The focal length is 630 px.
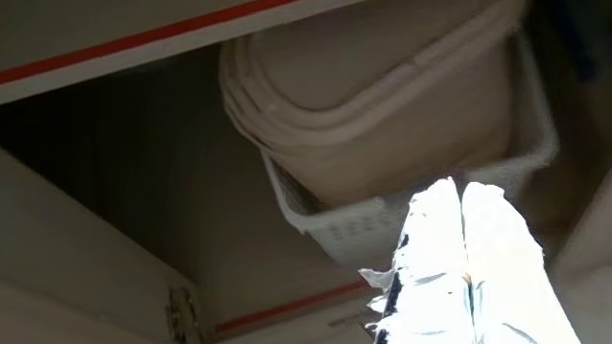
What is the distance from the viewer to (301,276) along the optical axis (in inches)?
27.89

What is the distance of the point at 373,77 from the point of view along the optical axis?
1.483ft

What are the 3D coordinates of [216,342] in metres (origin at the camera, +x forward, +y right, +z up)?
(0.671, -0.094, -0.183)

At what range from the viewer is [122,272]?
1.736 ft

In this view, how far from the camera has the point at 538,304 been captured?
86 mm

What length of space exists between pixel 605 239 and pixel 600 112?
130mm

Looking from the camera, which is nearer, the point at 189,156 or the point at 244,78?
the point at 244,78

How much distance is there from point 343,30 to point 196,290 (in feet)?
1.232

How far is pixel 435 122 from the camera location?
507 millimetres

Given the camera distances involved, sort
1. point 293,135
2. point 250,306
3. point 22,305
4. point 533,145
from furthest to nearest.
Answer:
1. point 250,306
2. point 533,145
3. point 293,135
4. point 22,305

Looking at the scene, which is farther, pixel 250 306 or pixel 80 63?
pixel 250 306

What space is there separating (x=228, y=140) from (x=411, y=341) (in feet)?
2.394

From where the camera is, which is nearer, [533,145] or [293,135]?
[293,135]

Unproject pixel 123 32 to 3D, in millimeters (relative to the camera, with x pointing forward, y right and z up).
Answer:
(384, -101, 77)

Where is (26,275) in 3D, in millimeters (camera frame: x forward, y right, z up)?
(387, -161, -62)

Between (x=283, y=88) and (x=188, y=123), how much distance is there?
1.235 feet

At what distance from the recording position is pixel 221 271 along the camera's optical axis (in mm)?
734

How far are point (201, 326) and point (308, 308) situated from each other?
11.3 centimetres

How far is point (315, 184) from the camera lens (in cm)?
53.6

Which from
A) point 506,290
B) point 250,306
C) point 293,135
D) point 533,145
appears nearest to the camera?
point 506,290

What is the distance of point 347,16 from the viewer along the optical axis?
1.531ft

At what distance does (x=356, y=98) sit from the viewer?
44.9 cm

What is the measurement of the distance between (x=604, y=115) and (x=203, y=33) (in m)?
0.399
